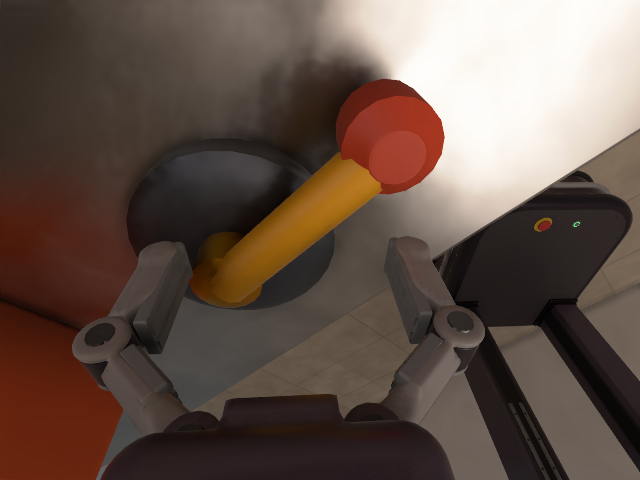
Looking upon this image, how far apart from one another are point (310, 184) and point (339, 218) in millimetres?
14

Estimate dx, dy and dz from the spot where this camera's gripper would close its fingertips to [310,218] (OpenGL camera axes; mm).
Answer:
(8, 12, 17)

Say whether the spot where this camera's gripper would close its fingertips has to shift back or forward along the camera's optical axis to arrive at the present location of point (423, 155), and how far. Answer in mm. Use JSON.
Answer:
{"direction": "back", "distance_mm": 28}

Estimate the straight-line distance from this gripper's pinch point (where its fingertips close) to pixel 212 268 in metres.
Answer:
0.029

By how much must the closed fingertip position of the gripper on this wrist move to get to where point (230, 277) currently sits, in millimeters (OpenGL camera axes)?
(-21, -8, 1)

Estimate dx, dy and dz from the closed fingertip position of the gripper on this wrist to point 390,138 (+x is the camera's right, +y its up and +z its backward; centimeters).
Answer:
(3.0, 3.2, 3.2)

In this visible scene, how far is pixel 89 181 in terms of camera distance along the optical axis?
138 mm

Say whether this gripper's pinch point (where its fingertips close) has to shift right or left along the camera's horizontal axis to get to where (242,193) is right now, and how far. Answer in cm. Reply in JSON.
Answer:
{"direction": "left", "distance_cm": 1.8}

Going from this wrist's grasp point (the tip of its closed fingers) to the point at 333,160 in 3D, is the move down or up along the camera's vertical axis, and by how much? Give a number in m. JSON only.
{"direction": "up", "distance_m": 0.029}

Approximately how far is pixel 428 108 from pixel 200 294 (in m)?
0.102

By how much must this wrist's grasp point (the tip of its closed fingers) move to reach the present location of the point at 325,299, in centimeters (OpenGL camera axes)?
(1.4, -3.0, -7.3)

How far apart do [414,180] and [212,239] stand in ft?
0.262

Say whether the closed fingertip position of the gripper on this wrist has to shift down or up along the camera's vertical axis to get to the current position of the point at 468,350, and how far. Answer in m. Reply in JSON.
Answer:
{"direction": "down", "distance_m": 0.023}

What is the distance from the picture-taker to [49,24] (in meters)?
0.104

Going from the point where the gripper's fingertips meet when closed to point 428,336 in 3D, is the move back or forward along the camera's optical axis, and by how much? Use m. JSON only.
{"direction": "back", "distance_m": 0.035}

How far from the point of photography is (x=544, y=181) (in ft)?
0.492

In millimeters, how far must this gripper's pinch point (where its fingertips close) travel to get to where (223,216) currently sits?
33

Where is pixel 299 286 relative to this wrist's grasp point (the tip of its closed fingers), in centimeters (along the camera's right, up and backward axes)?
(0.1, -1.7, -4.0)

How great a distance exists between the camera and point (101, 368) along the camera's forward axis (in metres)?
0.080

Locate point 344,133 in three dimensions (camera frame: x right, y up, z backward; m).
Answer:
(0.007, 0.030, -0.094)
